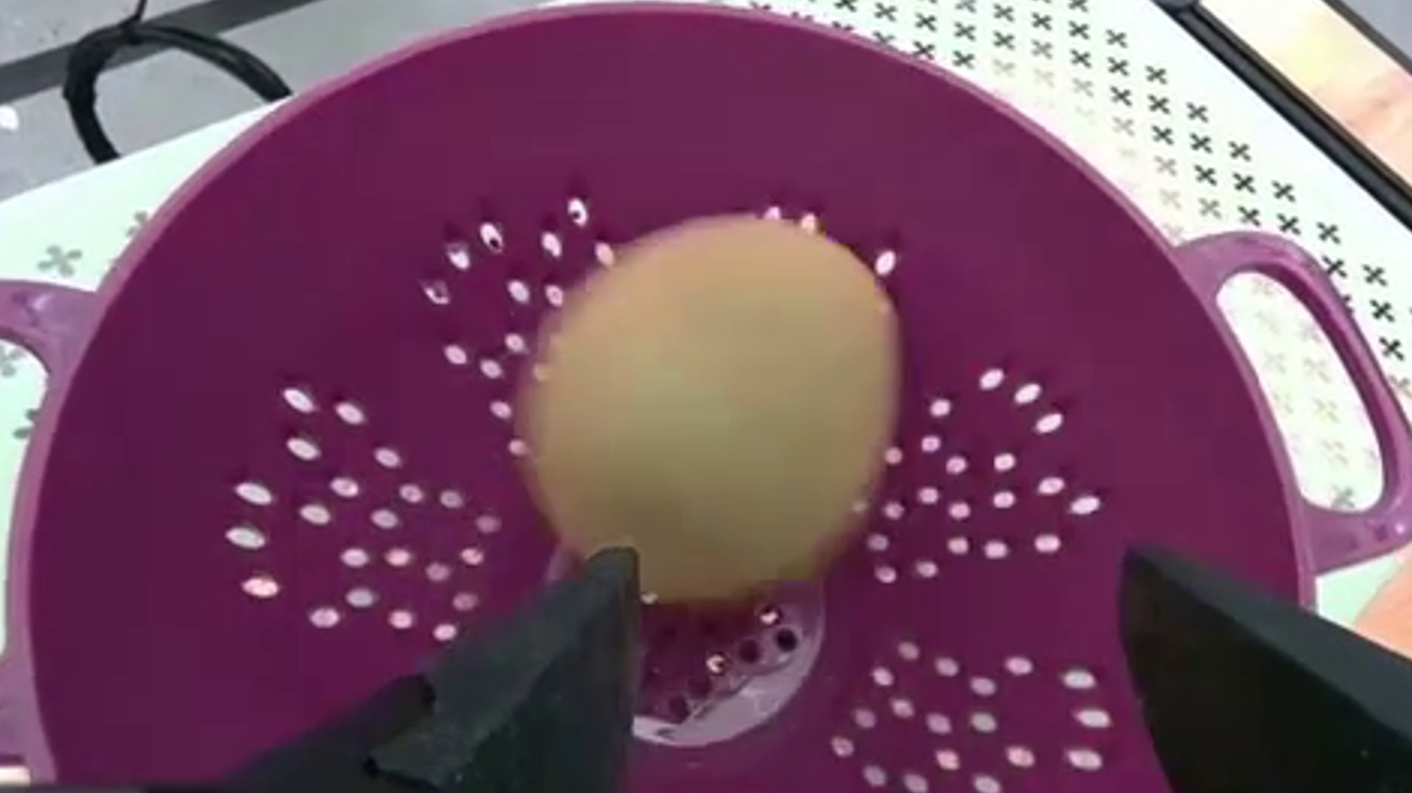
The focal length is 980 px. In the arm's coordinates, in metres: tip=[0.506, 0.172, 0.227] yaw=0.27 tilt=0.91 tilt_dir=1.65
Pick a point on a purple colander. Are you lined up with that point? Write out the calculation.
Purple colander: at (211, 373)
Going straight down, the gripper lands at: (743, 732)
Offset right in the image ≈ -0.081 m
Offset up in the image ≈ 0.027 m
Image right, in the arm's axes = (cos(yaw), sin(yaw)) = (cos(0.27), sin(0.27)) = (0.964, 0.267)
Image up, in the arm's axes = (-sin(yaw), cos(yaw)) = (-0.267, 0.964)
Move = offset right · image right + offset up · image up = -0.081 · (0.964, 0.267) + 0.027 · (-0.267, 0.964) = (-0.085, 0.004) m
Goal = tip + move = (0.506, 0.172) + (-0.085, 0.004) = (0.421, 0.176) m
Length of the move = √((-0.085)² + 0.004²) = 0.085 m
Lined up (within 0.02 m)? 0.085 ≥ 0.02, so no
